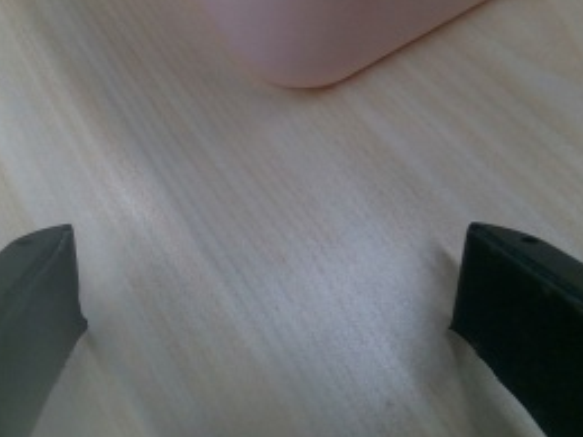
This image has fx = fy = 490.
camera to the point at (86, 39) distance pls
roughly 0.126m
Tell me how far into the scene the point at (25, 30) sits, measured from the camera.
roughly 0.126m
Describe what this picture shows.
Two dark gripper fingers are spread apart over a pale wood-grain surface, with part of a smooth pink object at the top edge.
the point located at (332, 10) vs the point at (572, 350), which is further away
the point located at (332, 10)
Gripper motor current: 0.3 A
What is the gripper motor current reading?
The gripper motor current is 0.3 A.
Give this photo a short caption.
Open gripper above a light wooden surface
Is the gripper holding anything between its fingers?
No, nothing.
